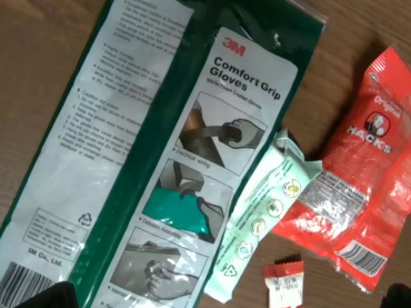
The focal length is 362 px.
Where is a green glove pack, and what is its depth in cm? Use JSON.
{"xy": [137, 176], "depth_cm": 22.9}
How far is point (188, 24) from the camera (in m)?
0.233
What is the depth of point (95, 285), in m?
0.226
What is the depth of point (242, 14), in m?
0.241
